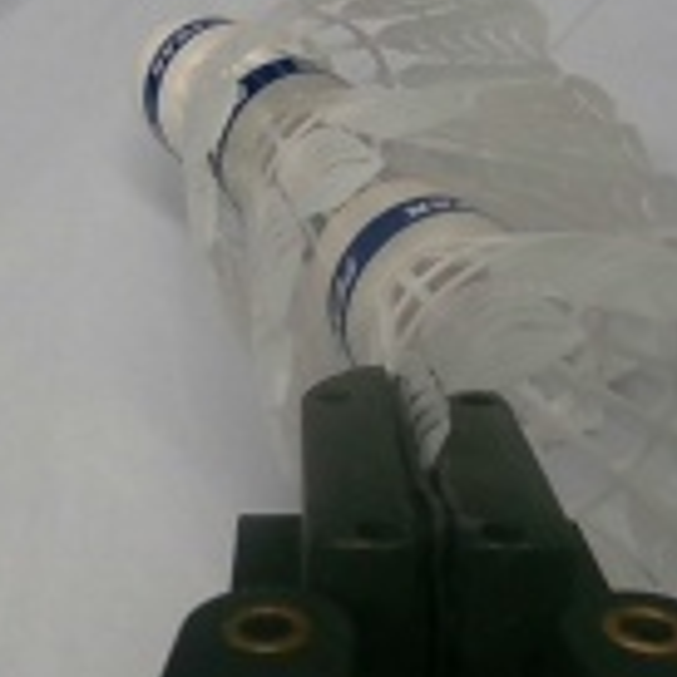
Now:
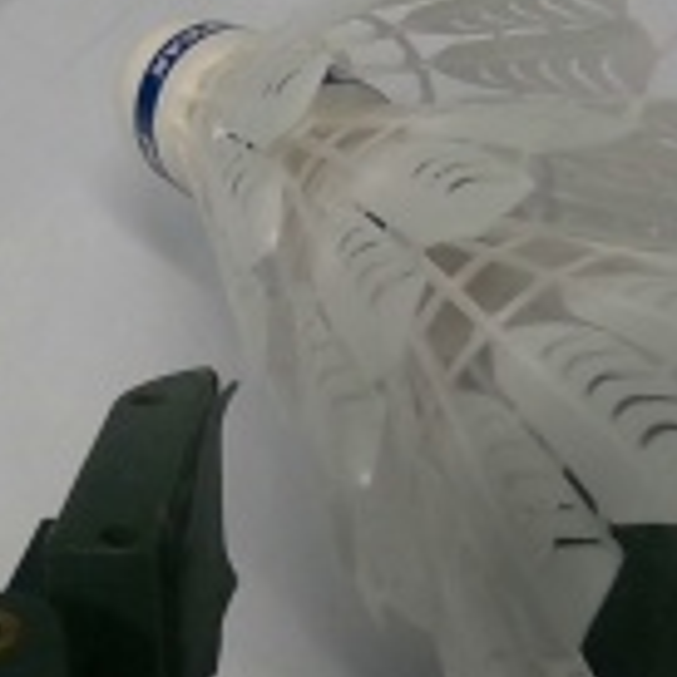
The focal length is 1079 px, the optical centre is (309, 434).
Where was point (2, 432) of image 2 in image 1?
[38, 339]
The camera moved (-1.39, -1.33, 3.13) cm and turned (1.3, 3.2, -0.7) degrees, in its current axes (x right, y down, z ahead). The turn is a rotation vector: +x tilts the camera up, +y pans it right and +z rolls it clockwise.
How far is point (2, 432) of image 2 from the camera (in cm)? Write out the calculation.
Match in image 1: (38, 339)
Lens distortion: small
With the camera's turn undone = (38, 339) rotated by (-1.3, -3.2, 0.7) degrees = (-25, 359)
Shift in y = 359 - 432 = -73 px
Pixels from centre = 359 - 434 = -75 px
Depth = (focal length * move down - pixels from centre * move ahead) / shift = (1079 * (-1.33) - (-75) * 3.13) / (-73) = (-1435.07 - (-234.75)) / (-73) = -1200.32 / (-73) = 16.4 cm
